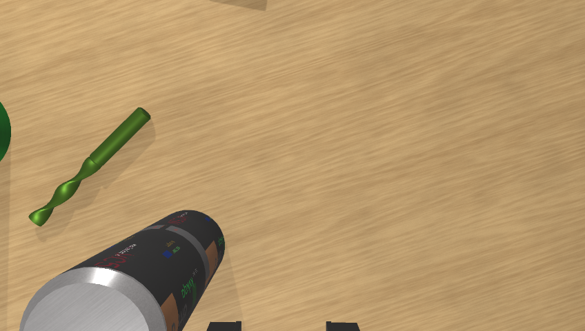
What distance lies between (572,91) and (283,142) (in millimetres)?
220

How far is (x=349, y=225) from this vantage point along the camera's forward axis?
0.26 meters

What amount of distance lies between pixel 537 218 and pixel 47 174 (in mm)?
366

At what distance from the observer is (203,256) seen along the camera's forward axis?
0.634ft

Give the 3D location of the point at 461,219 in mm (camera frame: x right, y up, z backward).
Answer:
(127, -41, -260)

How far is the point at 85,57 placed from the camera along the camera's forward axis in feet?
0.81

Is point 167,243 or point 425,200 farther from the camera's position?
point 425,200

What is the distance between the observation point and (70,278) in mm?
122

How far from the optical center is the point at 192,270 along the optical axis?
16.9 centimetres

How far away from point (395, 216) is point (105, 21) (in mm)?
255

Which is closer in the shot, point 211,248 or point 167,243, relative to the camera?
point 167,243

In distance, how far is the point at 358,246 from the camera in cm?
25.8

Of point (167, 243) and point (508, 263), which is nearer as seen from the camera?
point (167, 243)

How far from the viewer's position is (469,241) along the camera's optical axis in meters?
0.26

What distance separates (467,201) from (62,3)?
1.080 feet

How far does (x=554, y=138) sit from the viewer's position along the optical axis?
0.850ft

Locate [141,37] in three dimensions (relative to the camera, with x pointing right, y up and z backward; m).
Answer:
(-0.109, 0.092, -0.249)

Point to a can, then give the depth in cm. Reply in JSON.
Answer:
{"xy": [134, 281], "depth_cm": 12.5}
